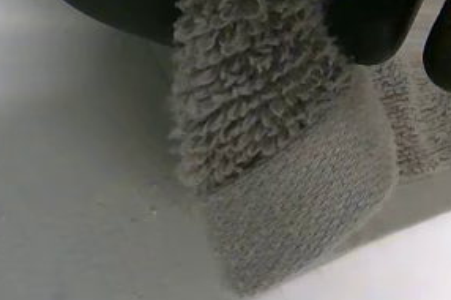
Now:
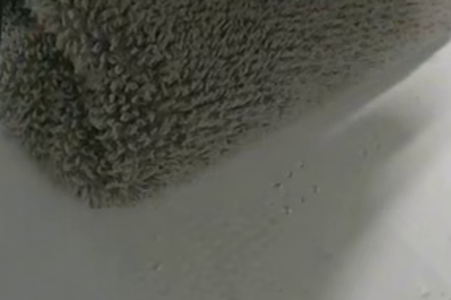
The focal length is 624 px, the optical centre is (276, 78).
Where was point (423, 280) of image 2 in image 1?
out of view
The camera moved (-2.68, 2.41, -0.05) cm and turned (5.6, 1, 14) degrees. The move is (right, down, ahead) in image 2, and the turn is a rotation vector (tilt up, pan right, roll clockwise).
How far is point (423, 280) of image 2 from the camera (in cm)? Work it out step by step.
In image 1: out of view, so can't triangulate
Depth by eye ~ 16.8 cm
